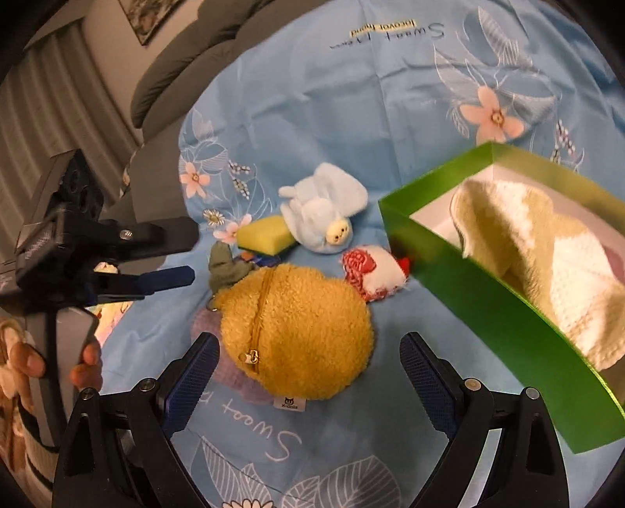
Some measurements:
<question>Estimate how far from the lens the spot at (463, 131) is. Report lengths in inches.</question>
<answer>About 8.8in.</answer>
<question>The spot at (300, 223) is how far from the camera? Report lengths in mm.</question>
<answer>290mm, roughly.</answer>
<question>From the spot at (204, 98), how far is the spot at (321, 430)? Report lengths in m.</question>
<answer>Close to 0.629m.</answer>
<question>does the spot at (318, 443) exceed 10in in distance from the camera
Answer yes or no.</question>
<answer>no</answer>
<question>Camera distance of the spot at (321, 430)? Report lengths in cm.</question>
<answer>Maybe 15.3cm.</answer>
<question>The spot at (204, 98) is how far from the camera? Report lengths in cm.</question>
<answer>Around 41.5cm.</answer>
